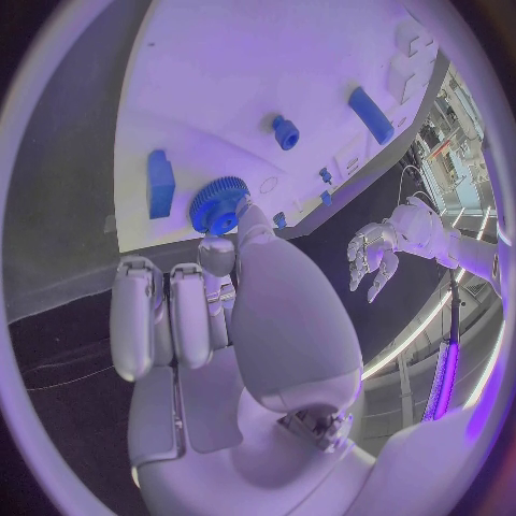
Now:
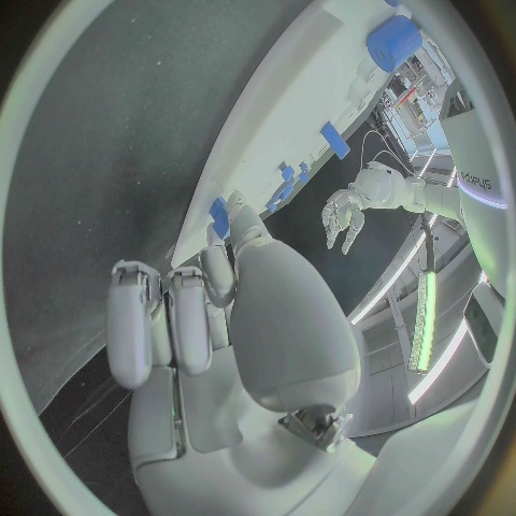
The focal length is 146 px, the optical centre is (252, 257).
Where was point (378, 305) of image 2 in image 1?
[387, 367]
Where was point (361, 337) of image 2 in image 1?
[363, 396]
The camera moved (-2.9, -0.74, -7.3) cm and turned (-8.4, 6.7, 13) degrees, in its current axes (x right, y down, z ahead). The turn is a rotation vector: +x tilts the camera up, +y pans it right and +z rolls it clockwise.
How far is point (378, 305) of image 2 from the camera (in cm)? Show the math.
In image 1: (387, 367)
Lens distortion: too large to triangulate
Depth by eye ~ 245.8 cm
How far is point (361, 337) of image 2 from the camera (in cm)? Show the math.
In image 1: (363, 396)
Lens distortion: too large to triangulate
Depth by eye ~ 232.0 cm
